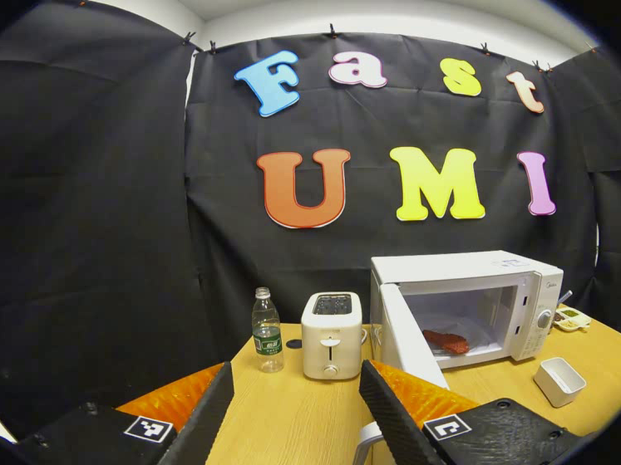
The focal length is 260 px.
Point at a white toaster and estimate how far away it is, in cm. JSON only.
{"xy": [332, 317], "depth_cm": 47.8}
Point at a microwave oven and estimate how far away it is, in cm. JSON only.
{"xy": [480, 296], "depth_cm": 54.6}
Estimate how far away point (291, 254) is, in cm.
85.0
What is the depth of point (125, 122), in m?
0.558
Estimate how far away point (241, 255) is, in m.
0.849
